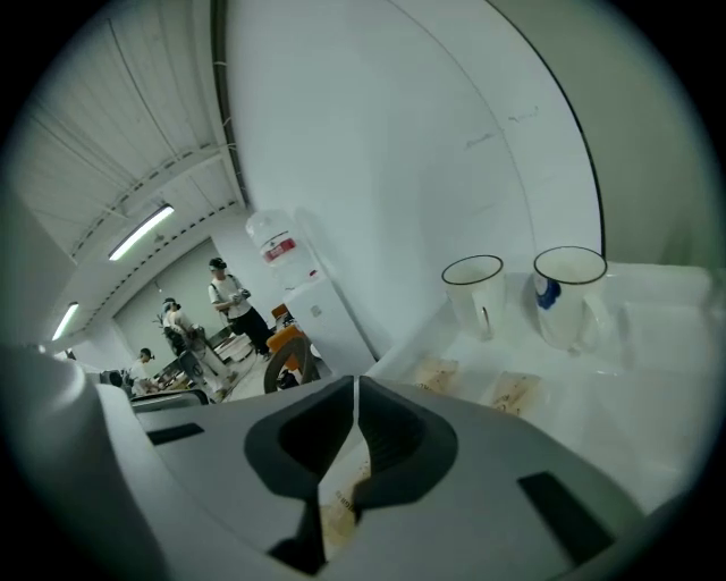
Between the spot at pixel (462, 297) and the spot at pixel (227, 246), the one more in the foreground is the spot at pixel (462, 297).
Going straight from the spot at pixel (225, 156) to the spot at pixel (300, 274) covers 85.7 inches.
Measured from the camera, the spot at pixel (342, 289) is 40.0 inches away.
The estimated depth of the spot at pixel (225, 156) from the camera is 58.5 inches.
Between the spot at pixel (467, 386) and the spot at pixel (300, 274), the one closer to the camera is the spot at pixel (467, 386).
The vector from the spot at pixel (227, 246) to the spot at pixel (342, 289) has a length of 130.0 inches.
